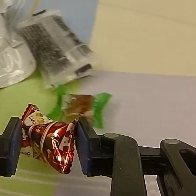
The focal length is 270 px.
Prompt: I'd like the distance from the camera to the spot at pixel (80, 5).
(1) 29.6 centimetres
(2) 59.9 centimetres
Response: (1) 29.6 centimetres

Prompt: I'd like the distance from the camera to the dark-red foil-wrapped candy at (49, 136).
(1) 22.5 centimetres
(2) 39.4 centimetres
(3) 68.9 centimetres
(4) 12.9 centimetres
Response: (4) 12.9 centimetres

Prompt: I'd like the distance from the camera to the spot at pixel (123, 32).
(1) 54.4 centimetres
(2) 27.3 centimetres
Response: (2) 27.3 centimetres

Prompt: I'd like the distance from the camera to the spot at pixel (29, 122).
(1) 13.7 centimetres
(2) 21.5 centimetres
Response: (1) 13.7 centimetres

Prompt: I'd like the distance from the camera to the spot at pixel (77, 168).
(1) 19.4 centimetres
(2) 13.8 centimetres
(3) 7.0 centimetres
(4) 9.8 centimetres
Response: (1) 19.4 centimetres

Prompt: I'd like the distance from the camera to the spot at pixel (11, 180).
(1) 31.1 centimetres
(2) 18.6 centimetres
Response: (2) 18.6 centimetres

